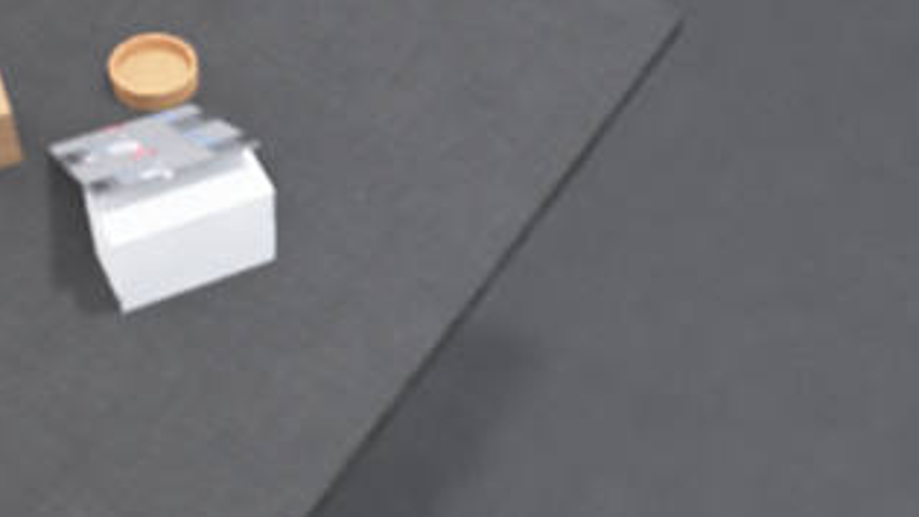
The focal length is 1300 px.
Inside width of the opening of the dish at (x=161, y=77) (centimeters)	6.3 cm
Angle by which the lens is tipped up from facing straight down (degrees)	38 degrees
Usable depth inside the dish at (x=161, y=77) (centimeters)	1.5 cm
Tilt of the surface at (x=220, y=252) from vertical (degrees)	0 degrees
